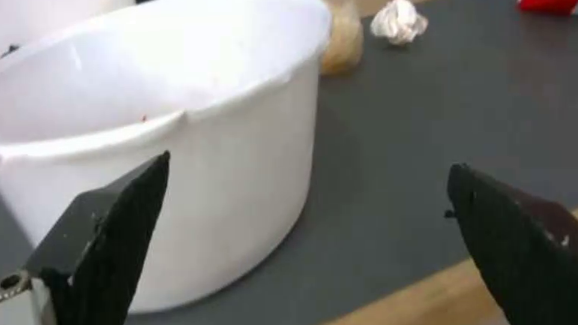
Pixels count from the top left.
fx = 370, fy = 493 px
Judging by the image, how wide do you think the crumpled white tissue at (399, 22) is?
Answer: 56 millimeters
